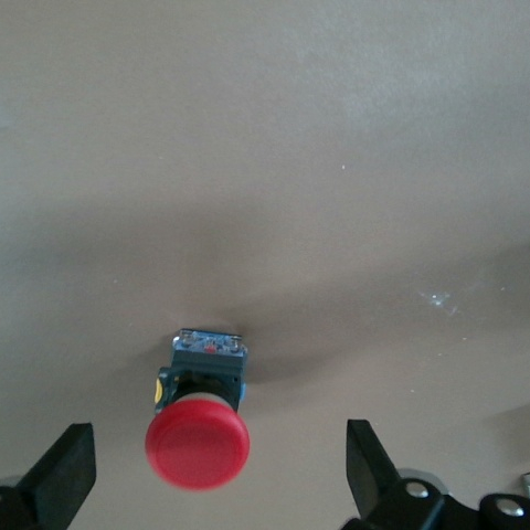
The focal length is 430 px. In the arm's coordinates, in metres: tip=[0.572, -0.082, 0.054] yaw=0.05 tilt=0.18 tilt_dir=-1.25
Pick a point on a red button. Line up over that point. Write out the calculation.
Red button: pixel (197, 443)
Spot straight below the gripper: (222, 431)
Offset right in the image: about -0.009 m
Offset up in the image: about 0.002 m
Image right, in the arm's axes = (cos(yaw), sin(yaw)) = (cos(0.05), sin(0.05)) = (0.999, 0.050)
Image up, in the arm's axes = (-sin(yaw), cos(yaw)) = (-0.050, 0.999)
Move = offset right * image right + offset up * image up = -0.009 * (0.999, 0.050) + 0.002 * (-0.050, 0.999) = (-0.009, 0.002) m
Target = tip + move = (0.572, -0.082) + (-0.009, 0.002) = (0.563, -0.080) m
Distance to move = sqrt((-0.009)^2 + 0.002^2) = 0.009 m
Lined up already (within 0.02 m)? 0.009 < 0.02, so yes
